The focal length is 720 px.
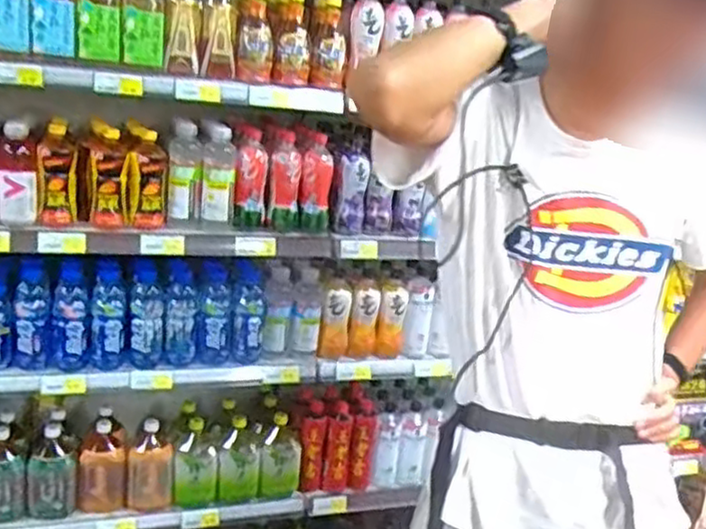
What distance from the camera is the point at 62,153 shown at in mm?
1425

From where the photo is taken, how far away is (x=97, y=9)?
54.19 inches

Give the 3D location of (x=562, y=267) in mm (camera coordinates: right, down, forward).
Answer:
(287, 4, 978)

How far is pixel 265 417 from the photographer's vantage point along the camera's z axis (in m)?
1.808

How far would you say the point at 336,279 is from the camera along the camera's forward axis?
1.691m

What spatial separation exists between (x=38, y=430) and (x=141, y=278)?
0.421 meters

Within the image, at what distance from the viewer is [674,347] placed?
1199 millimetres

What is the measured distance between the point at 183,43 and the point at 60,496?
101.6 centimetres

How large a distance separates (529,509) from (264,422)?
94.8 centimetres

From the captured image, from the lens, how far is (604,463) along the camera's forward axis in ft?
3.225

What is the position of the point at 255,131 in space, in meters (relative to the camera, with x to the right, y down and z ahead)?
(-0.207, -0.284, 1.528)

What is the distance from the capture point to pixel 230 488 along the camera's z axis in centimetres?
171.2

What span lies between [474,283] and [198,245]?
0.736 m

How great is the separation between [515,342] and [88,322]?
940 millimetres

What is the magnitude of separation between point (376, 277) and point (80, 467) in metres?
0.800

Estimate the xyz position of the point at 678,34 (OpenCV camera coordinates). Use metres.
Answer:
(0.420, -0.296, 0.923)

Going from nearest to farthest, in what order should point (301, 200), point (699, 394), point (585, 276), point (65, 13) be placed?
point (585, 276) → point (65, 13) → point (301, 200) → point (699, 394)

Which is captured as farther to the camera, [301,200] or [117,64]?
[301,200]

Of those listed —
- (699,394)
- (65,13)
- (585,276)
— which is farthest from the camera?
(699,394)

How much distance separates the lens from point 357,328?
170.7 centimetres

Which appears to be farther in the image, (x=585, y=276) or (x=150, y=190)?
(x=150, y=190)

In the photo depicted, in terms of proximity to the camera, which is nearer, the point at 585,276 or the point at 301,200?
the point at 585,276

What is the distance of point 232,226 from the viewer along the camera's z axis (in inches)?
60.58
